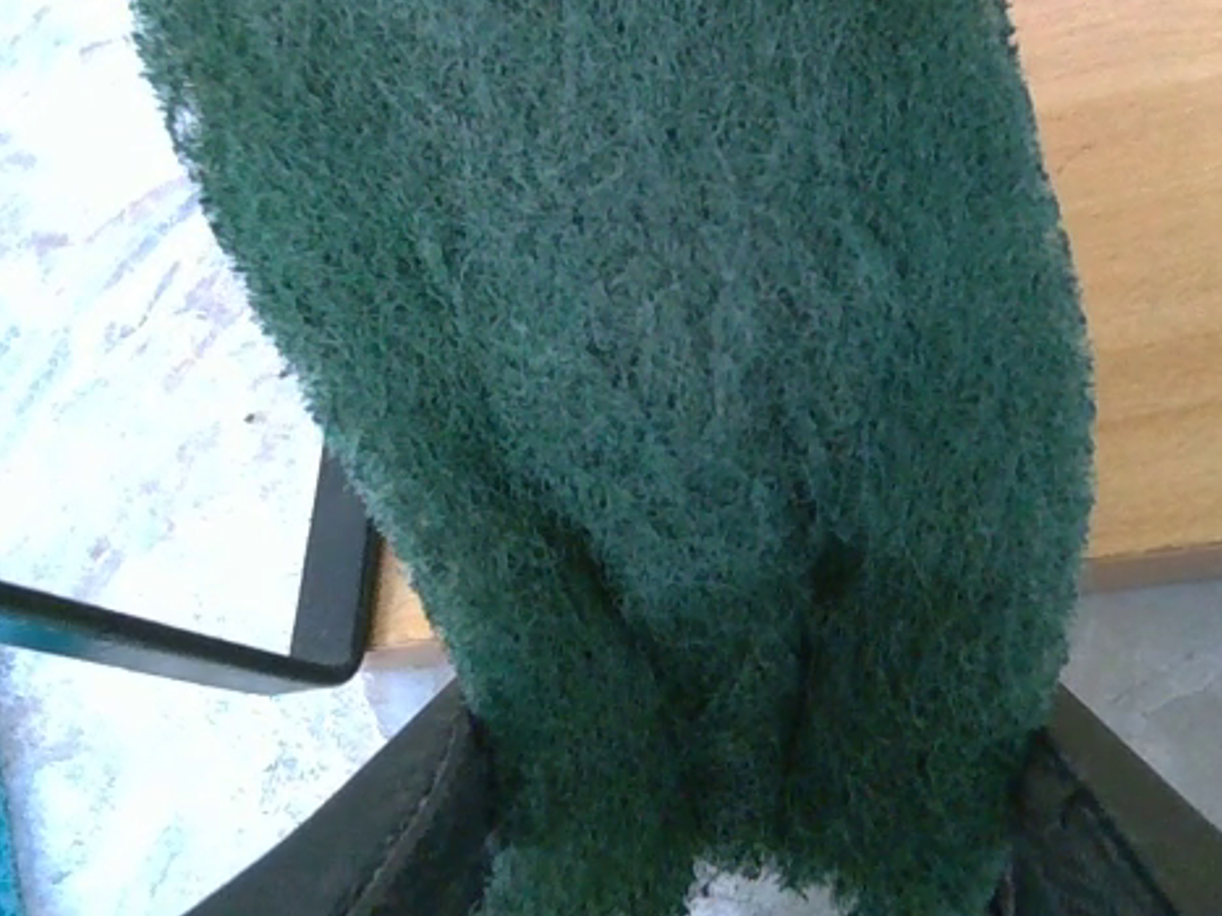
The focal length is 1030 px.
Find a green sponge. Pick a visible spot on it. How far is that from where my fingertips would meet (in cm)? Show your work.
Where the fingertips would meet: at (754, 692), depth ~ 9.5 cm
Green sponge: at (574, 35), depth ~ 7.3 cm
Ahead = object depth - fingertip depth = 7.3 - 9.5 = -2.2 cm
Right of the fingertips ~ -1.3 cm
Down from the fingertips ~ -5.5 cm
Distance = sqrt(ahead**2 + right**2 + down**2) = sqrt((-2.2)**2 + (-1.3)**2 + (-5.5)**2) = 6.1 cm
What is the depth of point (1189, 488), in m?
0.11
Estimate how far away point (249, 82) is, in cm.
7.4
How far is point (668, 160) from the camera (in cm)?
7.5
